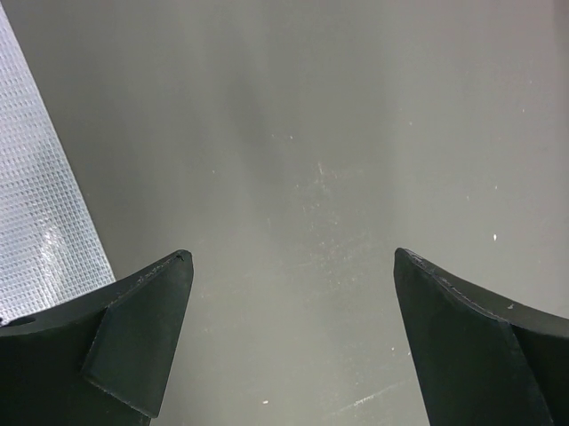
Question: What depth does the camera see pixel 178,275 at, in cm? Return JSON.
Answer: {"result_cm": 13.2}

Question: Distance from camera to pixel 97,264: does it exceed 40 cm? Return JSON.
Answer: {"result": false}

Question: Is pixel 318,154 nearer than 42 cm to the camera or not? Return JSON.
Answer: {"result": true}

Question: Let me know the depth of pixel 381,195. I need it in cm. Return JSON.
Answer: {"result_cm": 30.2}

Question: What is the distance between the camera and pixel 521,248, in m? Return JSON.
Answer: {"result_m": 0.372}

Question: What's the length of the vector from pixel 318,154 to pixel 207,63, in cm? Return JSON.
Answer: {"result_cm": 10.6}

